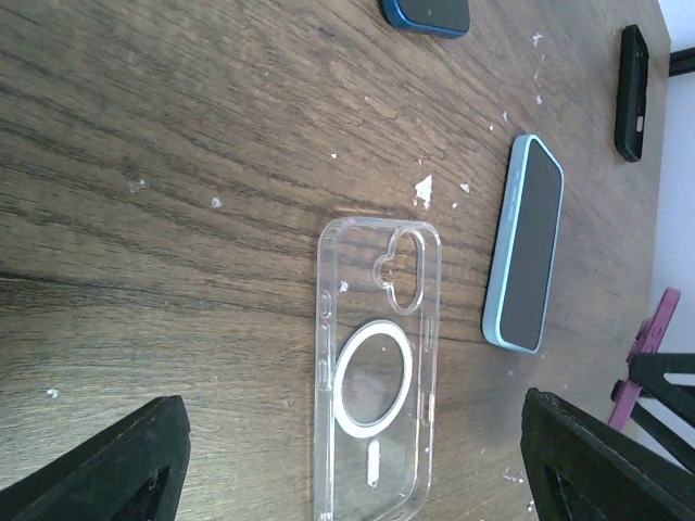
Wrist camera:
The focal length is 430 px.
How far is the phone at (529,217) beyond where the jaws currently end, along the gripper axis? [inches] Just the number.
8.4
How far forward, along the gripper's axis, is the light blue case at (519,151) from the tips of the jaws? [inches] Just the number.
9.0
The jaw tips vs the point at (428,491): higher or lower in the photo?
higher
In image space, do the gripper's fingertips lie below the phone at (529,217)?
yes
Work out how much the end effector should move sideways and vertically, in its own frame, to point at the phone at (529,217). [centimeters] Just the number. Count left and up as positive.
-12.4, -2.4
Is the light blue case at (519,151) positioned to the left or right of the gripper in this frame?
right
